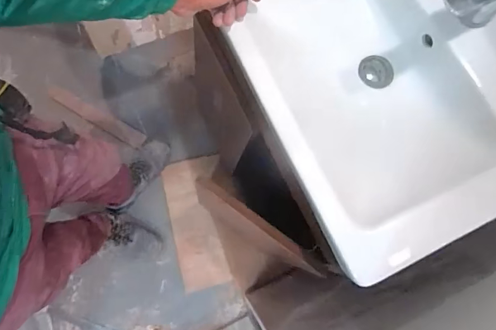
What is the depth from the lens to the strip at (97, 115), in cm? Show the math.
Edges: (50, 88), (143, 145)
Real size parallel to the image plane ≈ 39.1 cm
Apparent size = √((143 − 50)² + (145 − 88)²) = 109 px
Focal length ≈ 390 px
Distance = focal length × real size / apparent size = 390 × 39.1 / 109 = 139.9 cm
